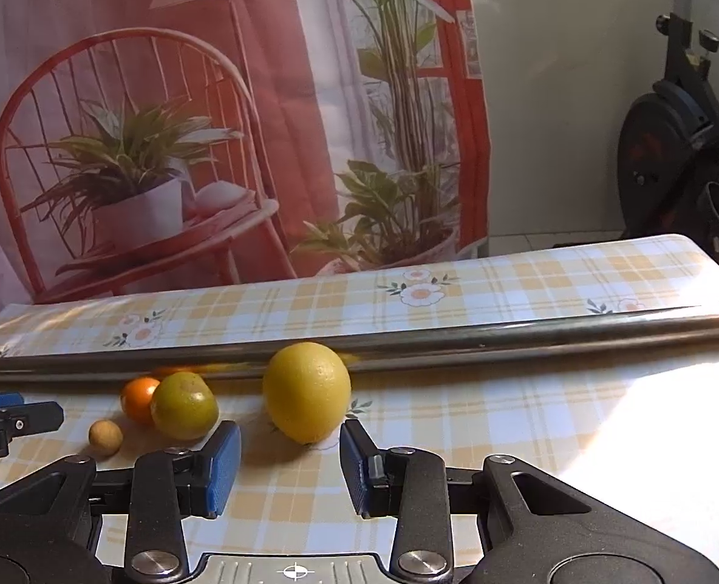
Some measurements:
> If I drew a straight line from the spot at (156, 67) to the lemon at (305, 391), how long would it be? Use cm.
Approx. 53.6 cm
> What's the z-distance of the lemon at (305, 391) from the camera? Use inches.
Approx. 10.1 in
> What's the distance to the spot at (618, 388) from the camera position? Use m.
Approx. 0.271 m
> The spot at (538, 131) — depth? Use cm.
Approx. 120.0 cm
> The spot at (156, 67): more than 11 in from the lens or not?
Yes
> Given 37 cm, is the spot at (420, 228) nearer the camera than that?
No
